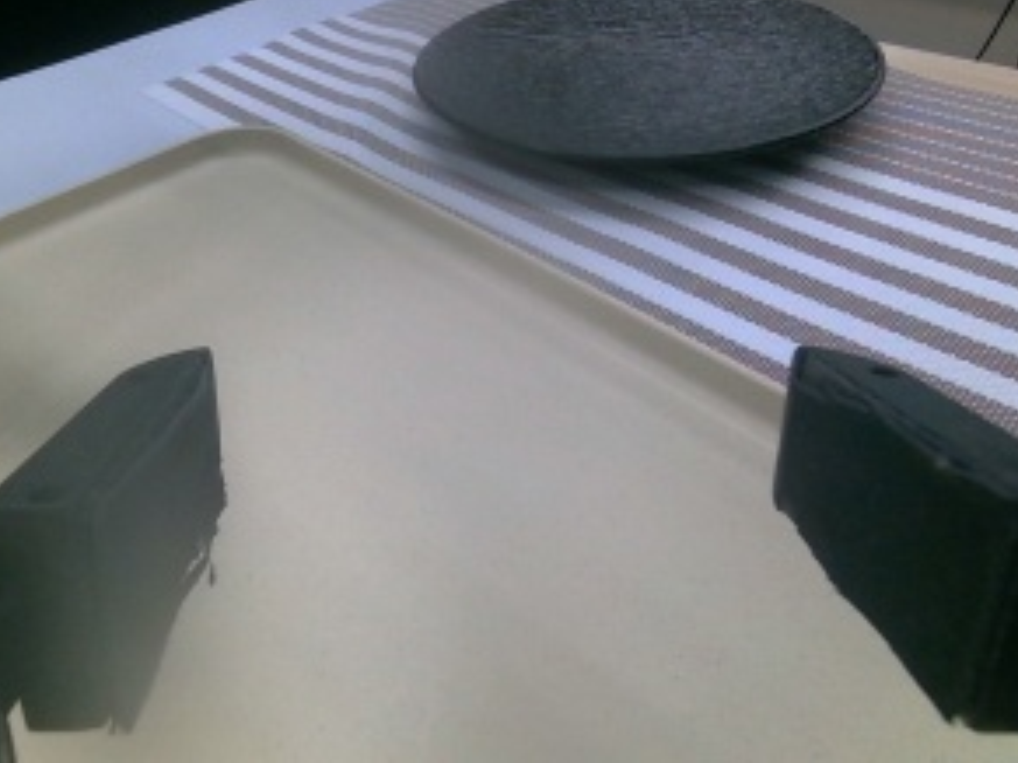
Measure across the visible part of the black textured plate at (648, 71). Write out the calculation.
Physical size: about 20.1 cm
Edges: (414, 71), (883, 71)
Size in pixels = 883 - 414 = 469 px
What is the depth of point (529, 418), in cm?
21.2
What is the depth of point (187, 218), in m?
0.313
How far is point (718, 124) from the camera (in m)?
0.316
